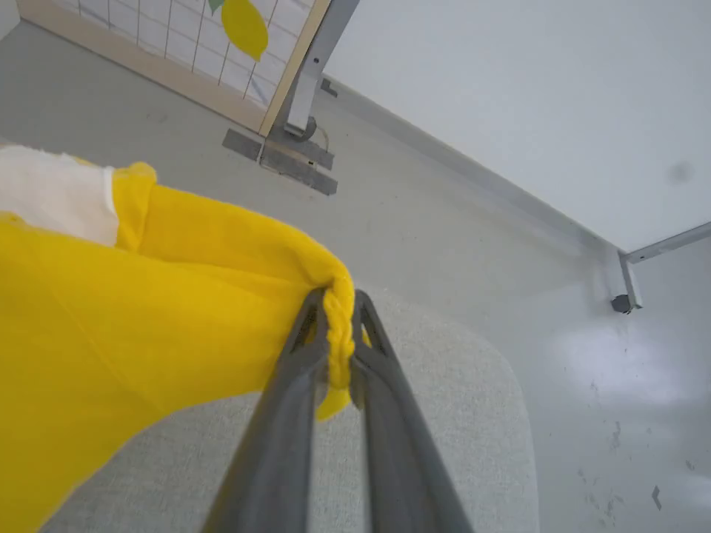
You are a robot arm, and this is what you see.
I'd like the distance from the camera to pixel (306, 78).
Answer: Approx. 78.3 centimeters
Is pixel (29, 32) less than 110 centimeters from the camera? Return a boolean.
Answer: True
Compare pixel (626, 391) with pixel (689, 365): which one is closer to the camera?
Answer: Pixel (626, 391)
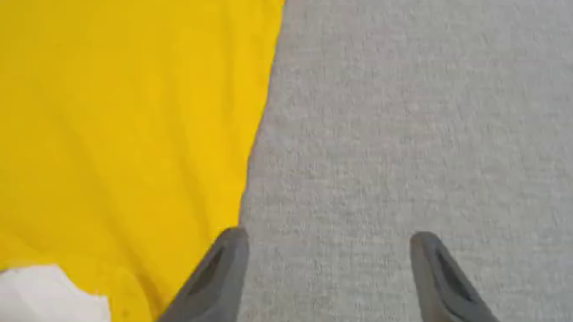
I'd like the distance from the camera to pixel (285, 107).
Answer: Approx. 20.5 centimeters
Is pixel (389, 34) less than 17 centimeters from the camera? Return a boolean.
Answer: False
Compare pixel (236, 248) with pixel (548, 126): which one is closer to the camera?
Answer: Pixel (236, 248)
